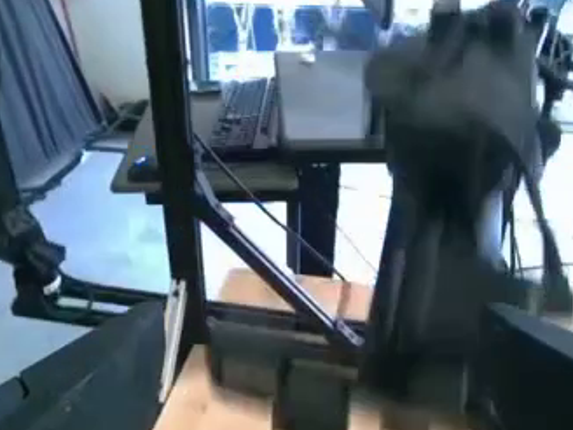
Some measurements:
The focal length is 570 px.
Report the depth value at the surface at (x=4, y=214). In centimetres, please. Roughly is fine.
Depth: 75 cm.
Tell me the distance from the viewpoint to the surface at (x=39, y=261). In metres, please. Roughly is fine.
Roughly 0.80 m.
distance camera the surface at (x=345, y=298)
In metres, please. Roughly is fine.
Roughly 0.87 m.
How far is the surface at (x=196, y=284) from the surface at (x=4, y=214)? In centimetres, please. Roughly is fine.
Looks like 28 cm.
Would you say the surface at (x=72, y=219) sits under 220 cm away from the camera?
Nope.
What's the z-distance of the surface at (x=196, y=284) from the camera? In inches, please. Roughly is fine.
That's 29 in.
